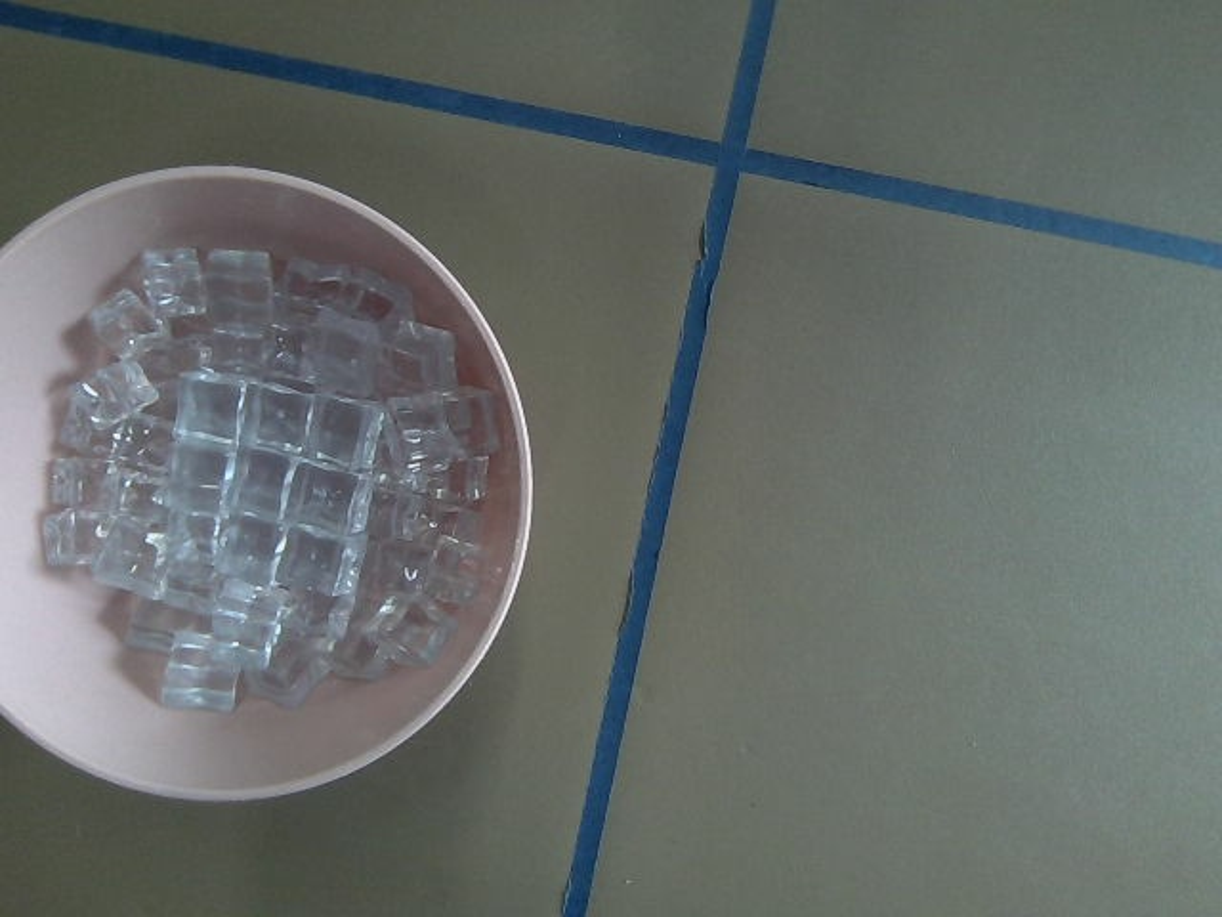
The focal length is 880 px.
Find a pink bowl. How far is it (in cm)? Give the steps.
Pixel: (79, 692)
Edge pixels: (266, 172), (266, 795)
Apparent span = 795 - 172 = 623 px
True span ≈ 19.9 cm
Distance from the camera = focal length × true span / apparent span = 880 × 19.9 / 623 = 28.1 cm
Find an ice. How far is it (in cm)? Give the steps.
Pixel: (125, 323)
Edge pixels: (108, 298), (142, 349)
Apparent span = √((142 - 108)² + (349 - 298)²) = 61 px
True span ≈ 2.1 cm
Distance from the camera = focal length × true span / apparent span = 880 × 2.1 / 61 = 30.3 cm
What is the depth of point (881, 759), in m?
0.375
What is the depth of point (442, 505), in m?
0.329
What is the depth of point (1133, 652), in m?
0.373
